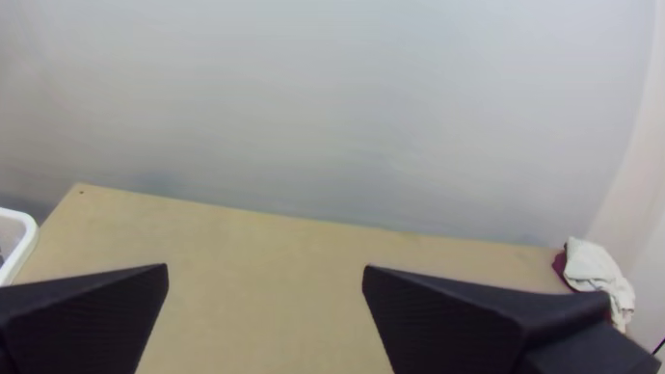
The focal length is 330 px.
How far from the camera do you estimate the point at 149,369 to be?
24.3 centimetres

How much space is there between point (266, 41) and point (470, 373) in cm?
56.3

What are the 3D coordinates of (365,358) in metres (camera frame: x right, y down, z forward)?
(0.045, 0.192, 0.342)

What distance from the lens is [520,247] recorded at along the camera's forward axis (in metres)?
0.705

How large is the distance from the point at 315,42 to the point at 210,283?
423 millimetres

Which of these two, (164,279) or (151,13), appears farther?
(151,13)

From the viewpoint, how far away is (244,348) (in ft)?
1.006

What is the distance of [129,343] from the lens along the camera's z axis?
0.069 m

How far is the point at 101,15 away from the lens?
1.400 feet

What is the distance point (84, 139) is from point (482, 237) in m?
0.990

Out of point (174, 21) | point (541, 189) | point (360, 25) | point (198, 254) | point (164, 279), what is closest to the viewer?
point (164, 279)

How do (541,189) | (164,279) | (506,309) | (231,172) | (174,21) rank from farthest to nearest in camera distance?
(541,189)
(231,172)
(174,21)
(164,279)
(506,309)

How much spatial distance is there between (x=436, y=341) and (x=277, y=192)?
0.607 m

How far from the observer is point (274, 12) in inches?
19.68

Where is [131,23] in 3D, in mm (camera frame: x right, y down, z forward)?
(-334, -292, 449)

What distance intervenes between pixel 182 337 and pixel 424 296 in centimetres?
30.2

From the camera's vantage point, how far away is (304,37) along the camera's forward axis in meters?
0.531

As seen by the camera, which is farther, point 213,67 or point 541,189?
point 541,189

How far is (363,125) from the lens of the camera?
0.630m

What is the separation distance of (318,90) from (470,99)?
12.91 inches

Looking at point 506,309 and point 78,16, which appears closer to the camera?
point 506,309

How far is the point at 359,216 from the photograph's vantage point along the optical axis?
2.393 ft

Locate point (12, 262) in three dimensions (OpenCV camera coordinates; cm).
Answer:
(-37.4, 9.4, 25.0)
